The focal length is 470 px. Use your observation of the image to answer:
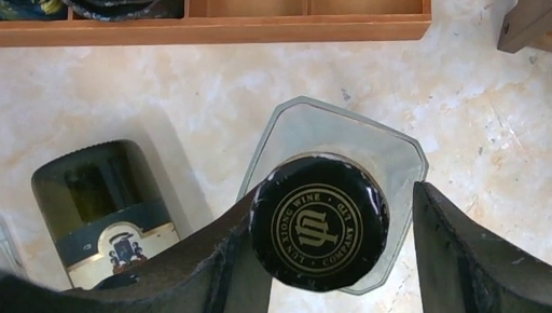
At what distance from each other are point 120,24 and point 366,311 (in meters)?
0.280

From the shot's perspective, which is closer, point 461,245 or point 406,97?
point 461,245

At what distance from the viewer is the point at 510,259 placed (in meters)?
0.083

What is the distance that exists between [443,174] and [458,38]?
0.362 feet

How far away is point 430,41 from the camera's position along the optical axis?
0.358 meters

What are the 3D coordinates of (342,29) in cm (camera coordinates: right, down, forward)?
(4.9, -9.3, 33.5)

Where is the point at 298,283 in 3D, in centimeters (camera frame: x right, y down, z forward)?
(0.5, 2.7, 10.0)

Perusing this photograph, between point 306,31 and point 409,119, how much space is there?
10.5cm

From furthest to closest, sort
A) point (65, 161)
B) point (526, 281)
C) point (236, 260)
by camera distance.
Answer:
point (65, 161)
point (236, 260)
point (526, 281)

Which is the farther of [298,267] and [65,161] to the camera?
[65,161]

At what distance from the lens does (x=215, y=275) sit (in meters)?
0.084

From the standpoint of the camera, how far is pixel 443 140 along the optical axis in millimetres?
355

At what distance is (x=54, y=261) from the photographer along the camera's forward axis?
0.400 metres

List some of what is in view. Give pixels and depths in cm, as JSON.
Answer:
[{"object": "orange-brown wooden tray", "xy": [312, 29], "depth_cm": 33.8}, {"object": "black round cap", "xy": [319, 222], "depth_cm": 9.6}, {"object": "pale marble desk", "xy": [527, 177], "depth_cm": 34.4}]

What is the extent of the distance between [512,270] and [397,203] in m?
0.092

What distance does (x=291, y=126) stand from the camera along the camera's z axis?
0.594 ft

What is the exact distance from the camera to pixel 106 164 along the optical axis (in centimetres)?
33.4

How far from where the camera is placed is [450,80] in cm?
35.4
